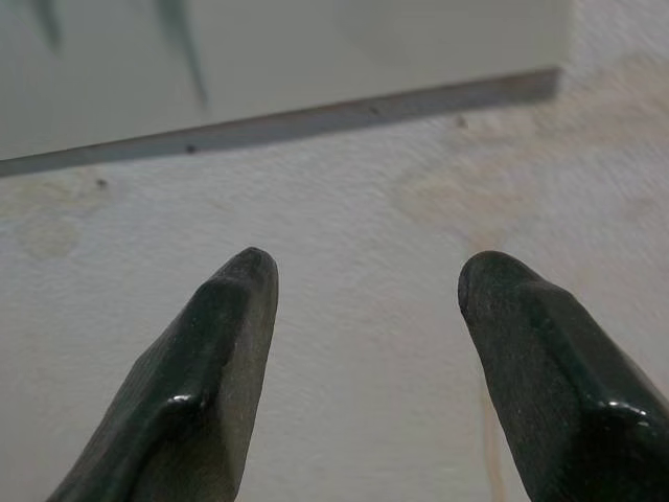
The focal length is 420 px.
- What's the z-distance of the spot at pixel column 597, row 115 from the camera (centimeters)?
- about 15.0 cm
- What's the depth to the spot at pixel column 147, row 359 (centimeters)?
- about 6.4 cm
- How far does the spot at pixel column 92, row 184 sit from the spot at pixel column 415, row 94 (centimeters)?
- about 15.3 cm
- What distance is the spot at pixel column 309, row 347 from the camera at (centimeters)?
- about 21.9 cm
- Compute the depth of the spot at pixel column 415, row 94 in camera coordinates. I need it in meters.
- about 0.156 m
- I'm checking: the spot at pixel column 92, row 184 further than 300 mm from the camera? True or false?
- false
